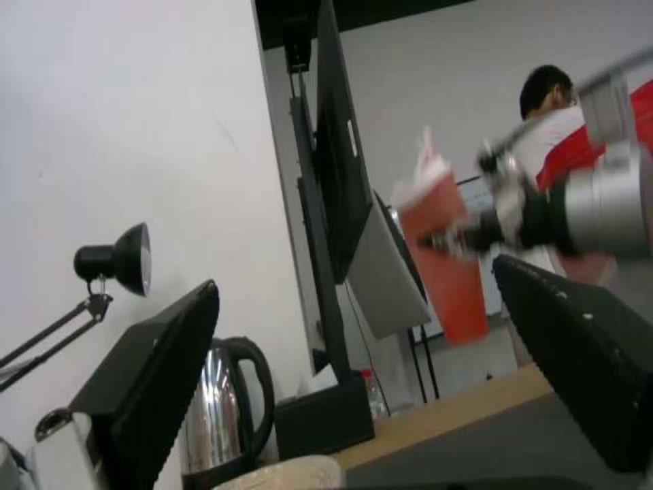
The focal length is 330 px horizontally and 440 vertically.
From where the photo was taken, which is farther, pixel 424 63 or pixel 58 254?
pixel 424 63

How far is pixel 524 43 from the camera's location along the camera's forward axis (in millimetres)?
3219

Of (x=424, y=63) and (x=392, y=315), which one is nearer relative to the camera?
(x=392, y=315)

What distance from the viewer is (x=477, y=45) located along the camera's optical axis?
10.472 ft

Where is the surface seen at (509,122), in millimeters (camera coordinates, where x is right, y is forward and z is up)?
(1729, 3112, 903)

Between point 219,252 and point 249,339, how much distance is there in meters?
0.213

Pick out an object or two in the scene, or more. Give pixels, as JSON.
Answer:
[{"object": "cup", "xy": [445, 259]}]

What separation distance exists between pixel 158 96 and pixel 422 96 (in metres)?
2.682

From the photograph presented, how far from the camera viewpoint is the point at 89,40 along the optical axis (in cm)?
92.3

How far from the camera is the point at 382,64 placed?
3.127 meters

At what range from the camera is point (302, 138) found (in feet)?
3.404

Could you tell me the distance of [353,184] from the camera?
0.889 metres

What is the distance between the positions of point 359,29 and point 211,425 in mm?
3148

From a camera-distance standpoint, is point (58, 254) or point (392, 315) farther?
point (392, 315)

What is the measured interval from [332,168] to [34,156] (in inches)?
32.88

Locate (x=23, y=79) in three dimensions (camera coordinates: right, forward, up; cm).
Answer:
(-84.4, 90.4, 35.6)

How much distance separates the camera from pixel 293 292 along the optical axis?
876 mm

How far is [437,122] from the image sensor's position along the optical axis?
3.075 metres
